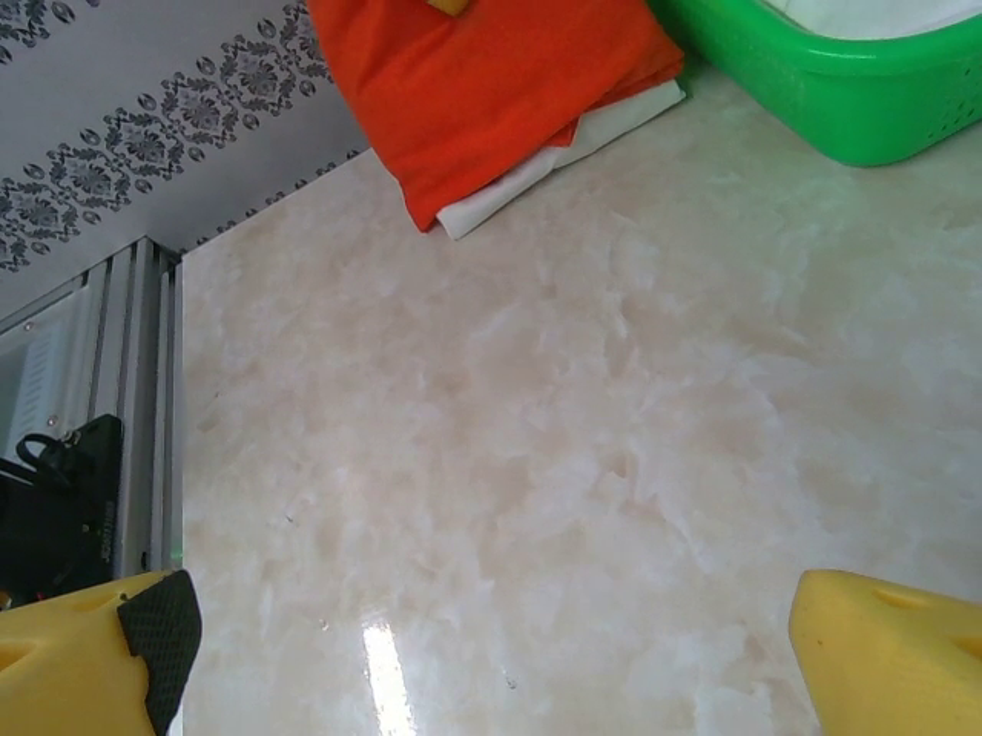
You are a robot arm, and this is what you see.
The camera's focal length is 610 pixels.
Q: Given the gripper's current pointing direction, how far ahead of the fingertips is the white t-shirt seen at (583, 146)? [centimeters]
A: I'd say 36.4 cm.
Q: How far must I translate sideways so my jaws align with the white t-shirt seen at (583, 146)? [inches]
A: My estimate is 2.5 in to the right.
